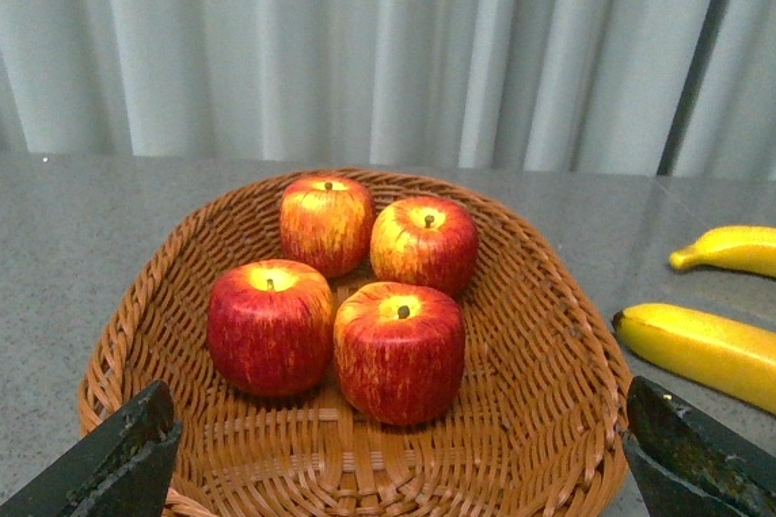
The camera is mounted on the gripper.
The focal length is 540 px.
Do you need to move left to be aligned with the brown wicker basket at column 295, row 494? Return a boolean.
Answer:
true
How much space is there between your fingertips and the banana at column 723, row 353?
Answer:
around 0.298 meters
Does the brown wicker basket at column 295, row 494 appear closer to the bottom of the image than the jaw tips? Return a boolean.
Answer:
true
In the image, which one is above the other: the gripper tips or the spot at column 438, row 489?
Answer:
the gripper tips
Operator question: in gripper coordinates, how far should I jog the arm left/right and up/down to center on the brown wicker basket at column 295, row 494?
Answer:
left: 0.030 meters / down: 0.138 meters
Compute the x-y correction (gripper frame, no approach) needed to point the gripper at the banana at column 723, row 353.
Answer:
right: 0.212 meters / down: 0.126 meters
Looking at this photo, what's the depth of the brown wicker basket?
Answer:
around 0.242 meters
